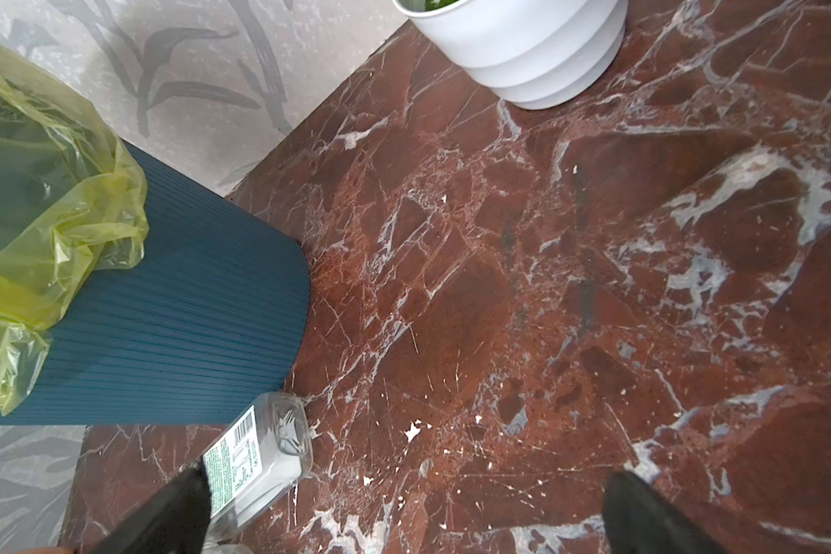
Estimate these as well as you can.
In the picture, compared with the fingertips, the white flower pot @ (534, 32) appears higher.
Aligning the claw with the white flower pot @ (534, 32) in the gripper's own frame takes 7.4 cm to the right and 9.0 cm up.
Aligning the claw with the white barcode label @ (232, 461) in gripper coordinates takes 13.4 cm to the left and 20.0 cm down.
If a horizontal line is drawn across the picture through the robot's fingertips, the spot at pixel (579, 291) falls above it.
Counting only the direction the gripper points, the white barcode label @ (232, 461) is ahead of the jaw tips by 16.4 cm.
